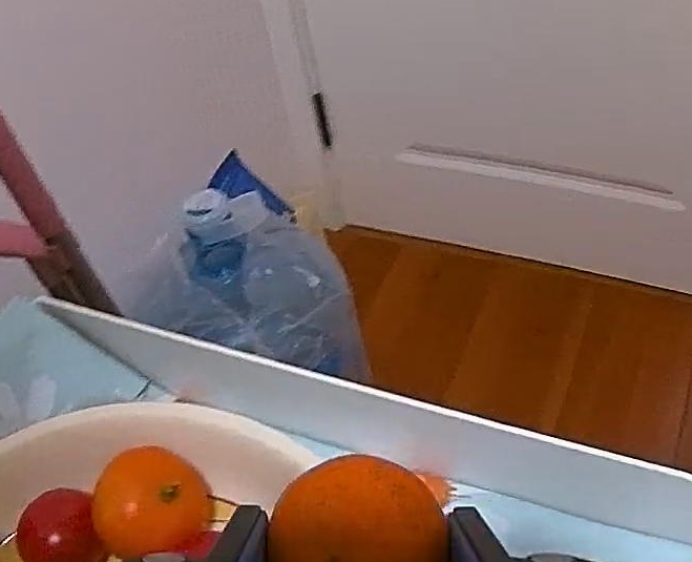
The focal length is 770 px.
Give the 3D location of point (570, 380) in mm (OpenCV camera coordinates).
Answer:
(360, 156, 1213)

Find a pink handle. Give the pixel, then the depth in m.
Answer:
[16, 178], 0.429 m

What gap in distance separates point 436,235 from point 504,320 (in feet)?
0.73

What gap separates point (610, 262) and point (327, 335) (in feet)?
2.10

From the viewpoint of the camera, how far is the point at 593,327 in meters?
1.28

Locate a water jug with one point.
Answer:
(257,281)

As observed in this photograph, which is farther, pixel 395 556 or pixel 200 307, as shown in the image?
pixel 200 307

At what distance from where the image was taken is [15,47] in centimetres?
80.8

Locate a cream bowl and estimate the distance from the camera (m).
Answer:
(89, 429), 0.263 m

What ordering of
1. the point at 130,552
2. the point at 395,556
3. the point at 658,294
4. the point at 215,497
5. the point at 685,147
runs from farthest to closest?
1. the point at 658,294
2. the point at 685,147
3. the point at 215,497
4. the point at 130,552
5. the point at 395,556

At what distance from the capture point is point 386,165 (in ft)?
4.53

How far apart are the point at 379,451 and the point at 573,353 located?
1050 mm

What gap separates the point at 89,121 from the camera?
0.94m

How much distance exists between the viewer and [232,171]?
1.25 metres

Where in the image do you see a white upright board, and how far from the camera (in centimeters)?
[394, 417], 25.0 centimeters

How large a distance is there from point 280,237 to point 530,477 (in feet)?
2.31

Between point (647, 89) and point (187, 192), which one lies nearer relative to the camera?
point (647, 89)

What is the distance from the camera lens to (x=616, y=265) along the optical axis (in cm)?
130.6

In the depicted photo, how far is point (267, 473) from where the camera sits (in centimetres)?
24.5

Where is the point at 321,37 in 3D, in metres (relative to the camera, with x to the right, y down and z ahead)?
(-0.039, -0.397, 1.234)

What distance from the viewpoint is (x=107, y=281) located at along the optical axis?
104.8 cm
